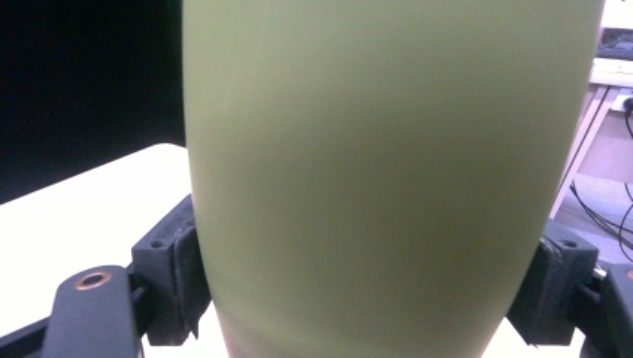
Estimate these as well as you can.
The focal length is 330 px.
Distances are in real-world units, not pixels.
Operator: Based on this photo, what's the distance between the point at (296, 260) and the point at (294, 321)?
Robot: Around 1.5 centimeters
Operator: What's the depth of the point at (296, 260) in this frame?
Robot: Around 5.6 centimeters
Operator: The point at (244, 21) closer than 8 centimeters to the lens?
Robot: Yes
